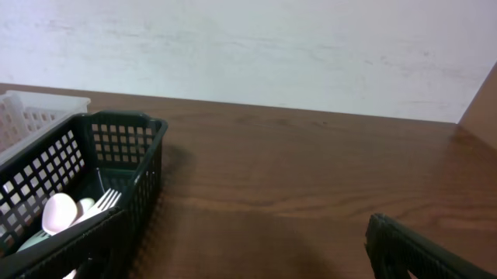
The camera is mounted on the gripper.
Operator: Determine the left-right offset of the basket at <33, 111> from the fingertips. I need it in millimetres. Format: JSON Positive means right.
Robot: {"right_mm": -307}
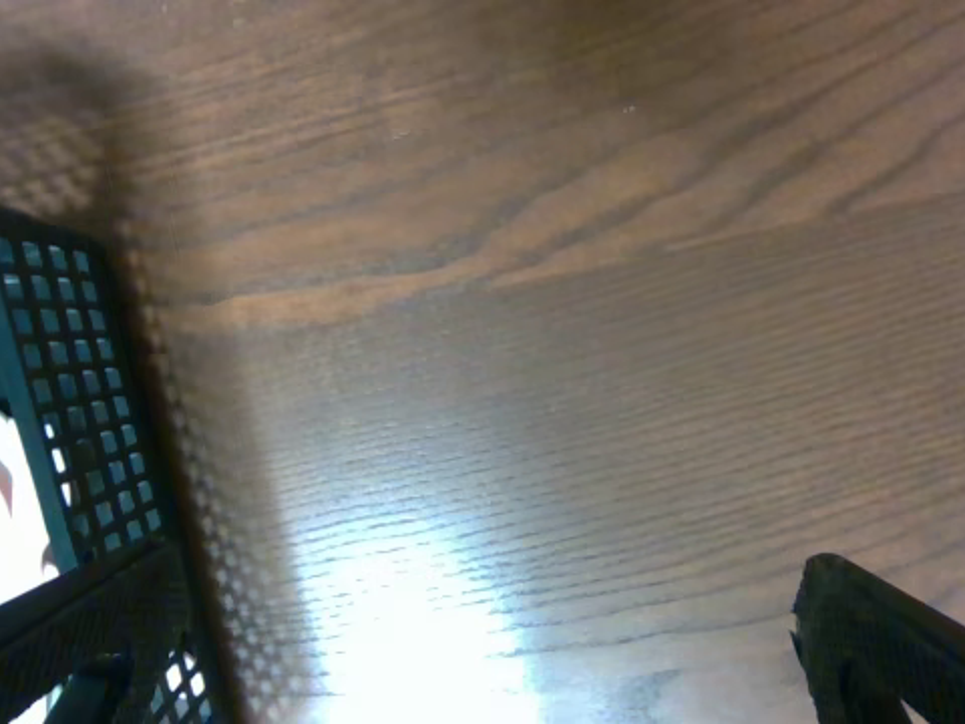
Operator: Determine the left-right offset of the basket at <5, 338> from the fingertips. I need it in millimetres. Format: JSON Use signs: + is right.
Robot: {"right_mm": -151}
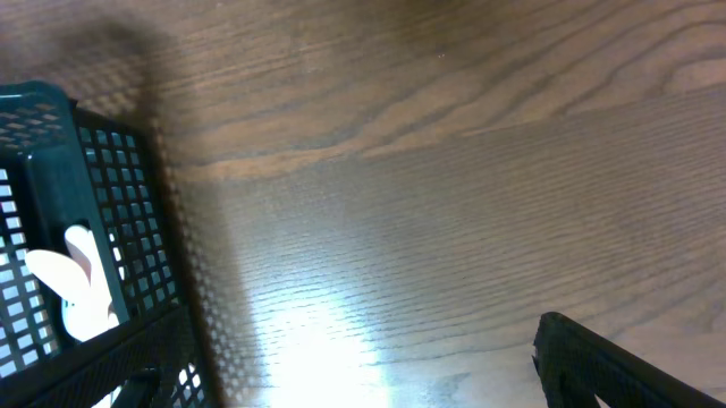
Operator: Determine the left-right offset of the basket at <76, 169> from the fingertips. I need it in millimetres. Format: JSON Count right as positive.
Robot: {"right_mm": -156}
